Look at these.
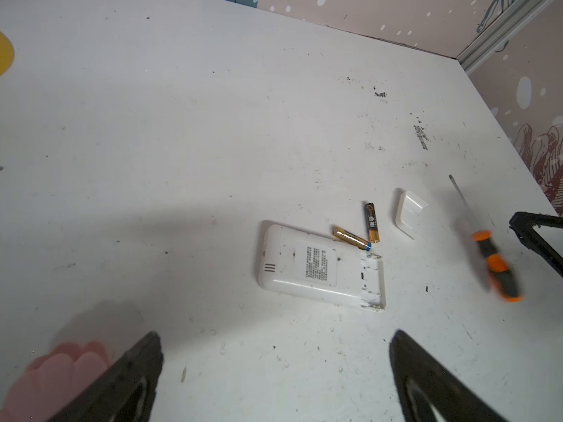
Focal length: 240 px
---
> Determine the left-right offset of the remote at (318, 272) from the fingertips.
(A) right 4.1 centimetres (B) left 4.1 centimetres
(A)
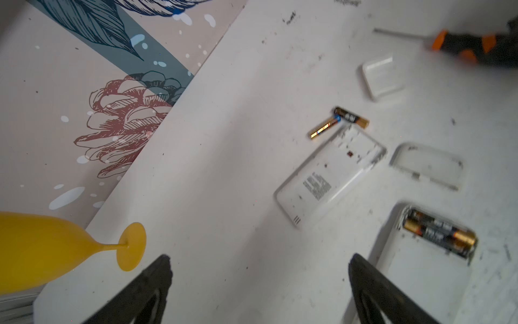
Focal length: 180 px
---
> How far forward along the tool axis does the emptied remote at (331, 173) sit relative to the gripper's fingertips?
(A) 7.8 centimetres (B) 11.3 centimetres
(B)
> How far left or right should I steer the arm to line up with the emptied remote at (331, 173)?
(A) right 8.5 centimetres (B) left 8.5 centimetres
(A)
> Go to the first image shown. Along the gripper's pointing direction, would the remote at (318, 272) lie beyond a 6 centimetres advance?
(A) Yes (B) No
(A)
